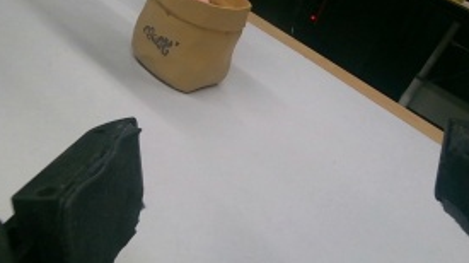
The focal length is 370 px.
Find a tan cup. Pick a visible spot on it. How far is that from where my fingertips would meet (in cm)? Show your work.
Where the fingertips would meet: at (286, 134), depth ≈ 11.2 cm
Tan cup: at (188, 29), depth ≈ 27.1 cm
Forward = object depth - fingertip depth = 27.1 - 11.2 = 15.9 cm
Right of the fingertips ≈ -5.9 cm
Down from the fingertips ≈ -6.7 cm
Total distance = √(forward² + right² + down²) = √(15.9² + (-5.9)² + (-6.7)²) = 18.2 cm
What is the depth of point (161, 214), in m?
0.195
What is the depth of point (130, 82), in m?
0.284
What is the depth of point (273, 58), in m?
0.429
